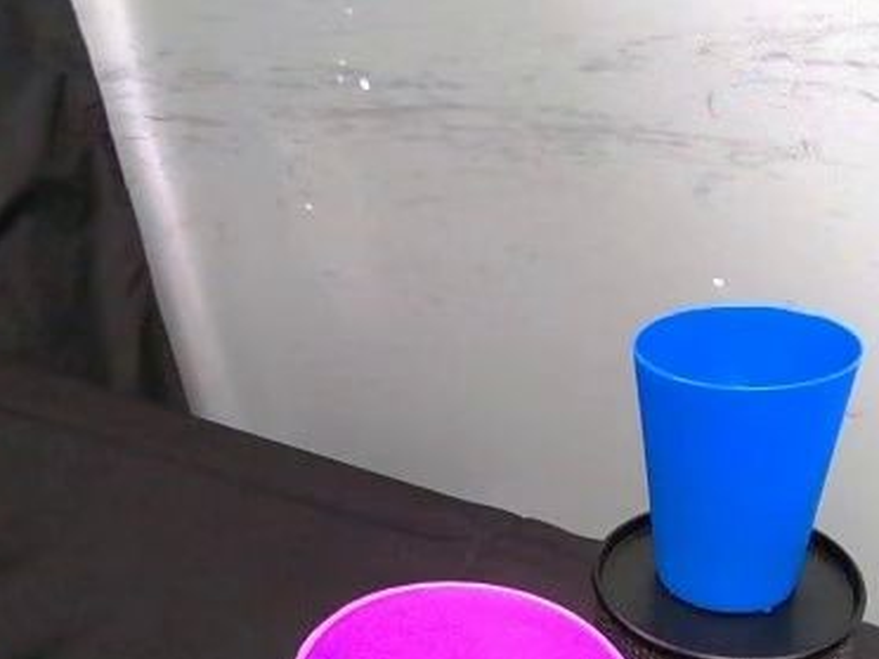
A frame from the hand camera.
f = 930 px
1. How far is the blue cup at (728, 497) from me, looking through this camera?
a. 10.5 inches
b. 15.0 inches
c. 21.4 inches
a
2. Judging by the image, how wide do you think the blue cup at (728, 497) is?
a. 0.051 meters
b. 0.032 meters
a
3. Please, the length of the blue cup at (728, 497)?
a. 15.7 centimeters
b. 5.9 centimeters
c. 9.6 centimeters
c
